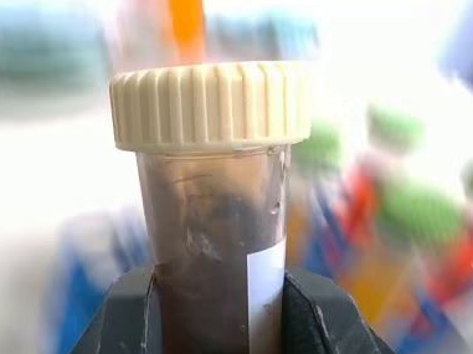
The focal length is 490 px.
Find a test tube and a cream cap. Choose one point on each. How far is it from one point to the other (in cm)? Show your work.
Test tube: pixel (212, 129), depth ≈ 7.4 cm
Cream cap: pixel (226, 106), depth ≈ 7.2 cm
Difference across the image ≈ 0.4 cm
Depth difference = 7.4 - 7.2 = 0.2 cm
Total distance = sqrt(difference across the image^2 + depth difference^2) = sqrt(0.4^2 + 0.2^2) = 0.4 cm
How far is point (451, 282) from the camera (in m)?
0.262
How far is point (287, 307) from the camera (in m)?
0.086
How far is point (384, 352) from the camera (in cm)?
6.8
